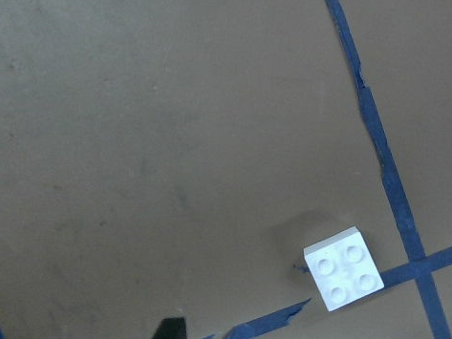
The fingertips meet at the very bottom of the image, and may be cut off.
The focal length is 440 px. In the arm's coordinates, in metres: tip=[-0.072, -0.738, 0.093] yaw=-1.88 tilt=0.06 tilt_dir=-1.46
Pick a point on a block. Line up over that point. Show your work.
Block: pixel (340, 263)
Where the gripper would land: (300, 261)
Gap right in the picture ≈ 0.018 m
Gap up in the picture ≈ 0.005 m
Picture right, in the arm's axes = (cos(yaw), sin(yaw)) = (cos(-1.88), sin(-1.88)) = (-0.304, -0.953)
Picture up, in the arm's axes = (-sin(yaw), cos(yaw)) = (0.953, -0.304)
Move = gap right * picture right + gap up * picture up = 0.018 * (-0.304, -0.953) + 0.005 * (0.953, -0.304) = (-0.001, -0.019) m
Goal = tip + move = (-0.072, -0.738) + (-0.001, -0.019) = (-0.073, -0.757) m
Distance to move = sqrt((-0.001)^2 + (-0.019)^2) = 0.019 m
Already lined up (within 0.02 m)? 0.019 < 0.02, so yes
